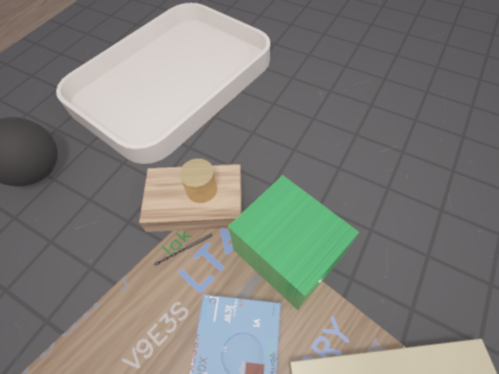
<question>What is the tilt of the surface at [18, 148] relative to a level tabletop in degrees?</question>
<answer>about 48 degrees</answer>
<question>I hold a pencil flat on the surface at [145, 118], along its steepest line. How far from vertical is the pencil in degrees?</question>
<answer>about 90 degrees</answer>
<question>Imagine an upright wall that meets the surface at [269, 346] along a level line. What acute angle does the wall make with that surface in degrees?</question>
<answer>about 90 degrees</answer>
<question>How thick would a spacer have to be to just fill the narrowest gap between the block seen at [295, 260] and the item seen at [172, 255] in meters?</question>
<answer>about 0.023 m</answer>
